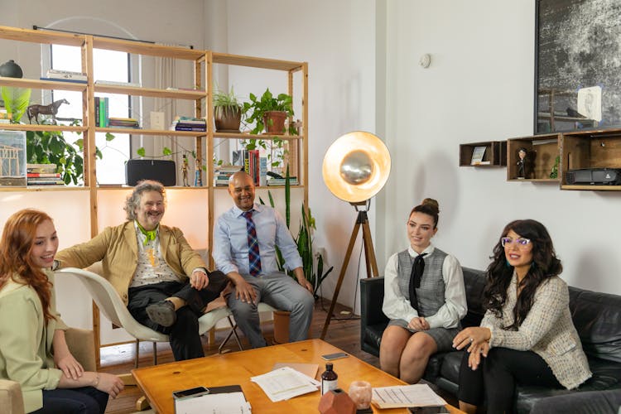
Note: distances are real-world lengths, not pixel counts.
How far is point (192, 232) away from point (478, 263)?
2110mm

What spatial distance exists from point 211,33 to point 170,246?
5.16 meters

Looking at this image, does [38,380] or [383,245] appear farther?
[383,245]

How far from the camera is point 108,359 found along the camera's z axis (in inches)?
150

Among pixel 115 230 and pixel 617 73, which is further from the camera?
pixel 115 230

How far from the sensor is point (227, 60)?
4320 mm

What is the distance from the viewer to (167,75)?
7.78 meters

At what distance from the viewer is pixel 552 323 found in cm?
247

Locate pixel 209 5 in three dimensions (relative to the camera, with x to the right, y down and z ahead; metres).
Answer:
(-1.45, -2.90, 7.96)

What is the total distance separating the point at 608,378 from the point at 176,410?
6.11ft

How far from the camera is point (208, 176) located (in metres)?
4.12

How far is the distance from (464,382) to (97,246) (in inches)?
89.4

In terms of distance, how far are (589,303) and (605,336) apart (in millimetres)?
199

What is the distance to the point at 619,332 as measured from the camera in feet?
8.57

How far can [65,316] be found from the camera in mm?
3545

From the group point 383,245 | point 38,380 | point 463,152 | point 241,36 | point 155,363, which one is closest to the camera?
point 38,380

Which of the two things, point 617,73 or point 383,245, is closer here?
point 617,73

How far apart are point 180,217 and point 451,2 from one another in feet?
8.41

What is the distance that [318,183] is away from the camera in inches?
223

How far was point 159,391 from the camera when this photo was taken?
2240 millimetres

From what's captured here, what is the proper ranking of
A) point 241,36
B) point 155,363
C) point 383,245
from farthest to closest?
1. point 241,36
2. point 383,245
3. point 155,363

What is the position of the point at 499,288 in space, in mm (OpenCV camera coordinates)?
(944, 407, 2758)

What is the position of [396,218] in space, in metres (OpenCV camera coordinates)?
(0.74, 0.10, 4.75)
